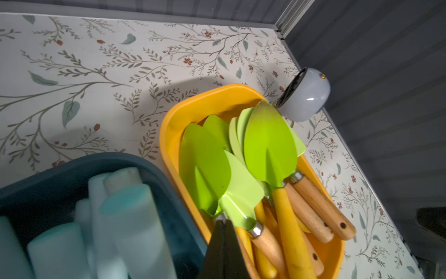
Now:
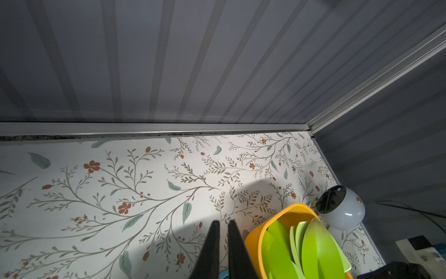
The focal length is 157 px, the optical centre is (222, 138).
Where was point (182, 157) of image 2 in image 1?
[61, 43]
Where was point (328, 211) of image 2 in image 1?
[286, 100]
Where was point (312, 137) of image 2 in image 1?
[281, 39]
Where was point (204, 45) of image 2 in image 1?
out of view
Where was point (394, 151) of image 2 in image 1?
[374, 27]
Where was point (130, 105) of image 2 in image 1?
out of view
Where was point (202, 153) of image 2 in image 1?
[100, 41]
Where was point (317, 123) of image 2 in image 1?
[287, 19]
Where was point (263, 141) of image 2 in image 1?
[207, 35]
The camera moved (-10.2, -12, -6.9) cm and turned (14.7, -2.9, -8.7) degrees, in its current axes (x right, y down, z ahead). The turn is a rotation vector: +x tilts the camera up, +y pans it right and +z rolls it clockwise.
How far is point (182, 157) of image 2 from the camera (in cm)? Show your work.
Same point in image 1: (61, 43)
Lens distortion: small, but non-square pixels can throw off triangulation
Estimated depth ≈ 30.3 cm
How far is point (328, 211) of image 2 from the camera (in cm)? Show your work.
Same point in image 1: (286, 100)
Lens distortion: small, but non-square pixels can throw off triangulation
Estimated depth ≈ 33.4 cm
